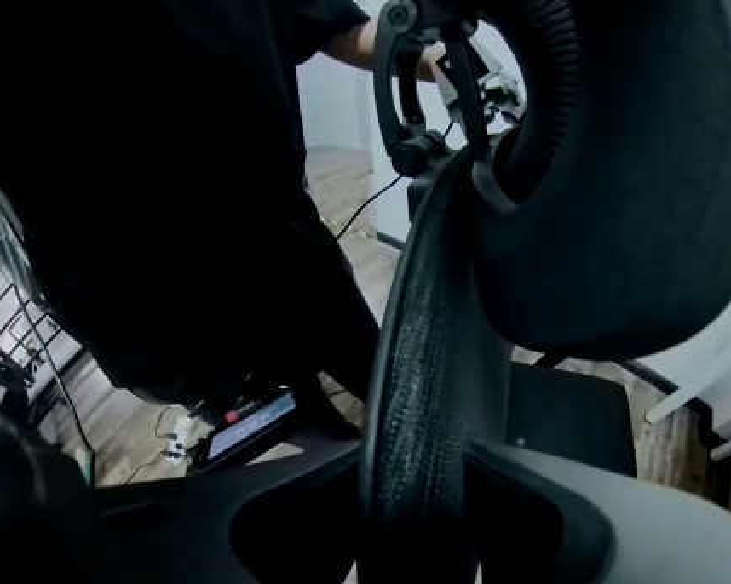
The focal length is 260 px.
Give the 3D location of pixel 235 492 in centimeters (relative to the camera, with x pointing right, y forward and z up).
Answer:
(-4.4, 6.6, -6.0)

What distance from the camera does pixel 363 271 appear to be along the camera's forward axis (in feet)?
5.823

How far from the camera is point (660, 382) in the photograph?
737mm

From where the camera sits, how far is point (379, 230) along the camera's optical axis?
1993mm

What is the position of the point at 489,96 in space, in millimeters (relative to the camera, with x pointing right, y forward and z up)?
(145, 269, 261)

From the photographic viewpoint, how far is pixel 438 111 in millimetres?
1124

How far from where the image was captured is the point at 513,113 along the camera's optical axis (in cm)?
27.9

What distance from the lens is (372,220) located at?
210.9cm

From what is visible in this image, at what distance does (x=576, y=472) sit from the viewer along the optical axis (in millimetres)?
54

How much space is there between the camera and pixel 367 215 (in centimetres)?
218.7

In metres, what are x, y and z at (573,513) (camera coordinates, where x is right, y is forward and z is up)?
(0.051, 0.039, -0.059)

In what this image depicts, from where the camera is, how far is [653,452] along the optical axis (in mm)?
573
